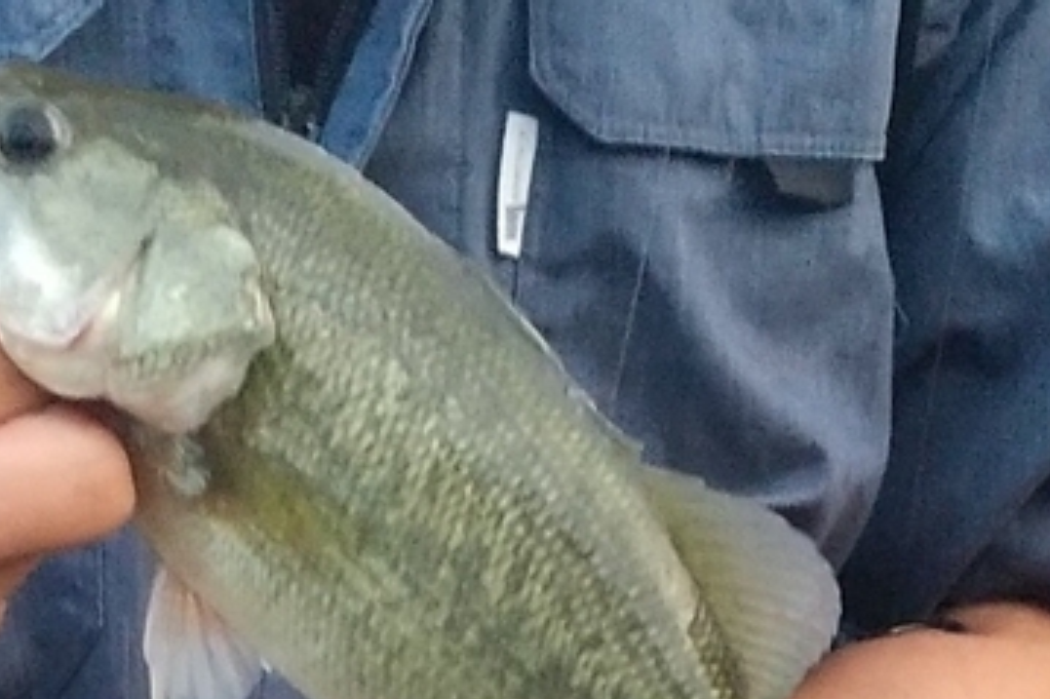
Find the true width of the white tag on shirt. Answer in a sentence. A gripper closing on the white tag on shirt needs an opening of about 0.008 m.
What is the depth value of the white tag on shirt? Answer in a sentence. Seen from the camera, the white tag on shirt lies at a depth of 0.846 m.
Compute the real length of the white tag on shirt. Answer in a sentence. The span of the white tag on shirt along its longest direction is 0.035 m.
